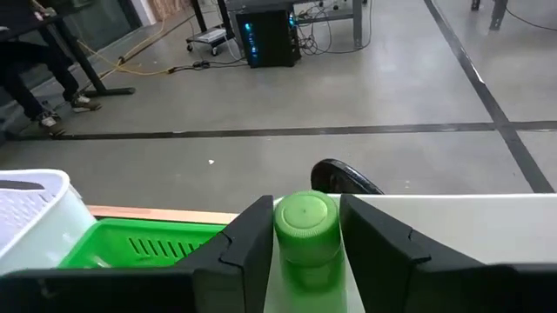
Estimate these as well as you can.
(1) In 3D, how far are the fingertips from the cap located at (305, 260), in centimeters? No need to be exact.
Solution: 2
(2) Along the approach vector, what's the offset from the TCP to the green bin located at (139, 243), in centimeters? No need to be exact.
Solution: 5
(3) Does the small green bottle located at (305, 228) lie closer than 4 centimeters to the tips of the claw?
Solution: yes
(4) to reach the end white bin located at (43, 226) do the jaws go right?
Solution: no
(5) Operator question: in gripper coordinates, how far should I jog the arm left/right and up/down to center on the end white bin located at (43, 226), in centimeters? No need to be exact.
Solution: 13 to the left and 3 down
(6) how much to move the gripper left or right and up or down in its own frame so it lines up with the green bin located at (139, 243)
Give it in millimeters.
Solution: 100 to the left and 57 down
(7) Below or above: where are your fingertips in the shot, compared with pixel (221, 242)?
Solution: above
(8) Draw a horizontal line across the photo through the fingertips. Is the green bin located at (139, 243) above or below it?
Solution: below
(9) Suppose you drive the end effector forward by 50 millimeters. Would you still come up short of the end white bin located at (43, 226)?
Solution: no
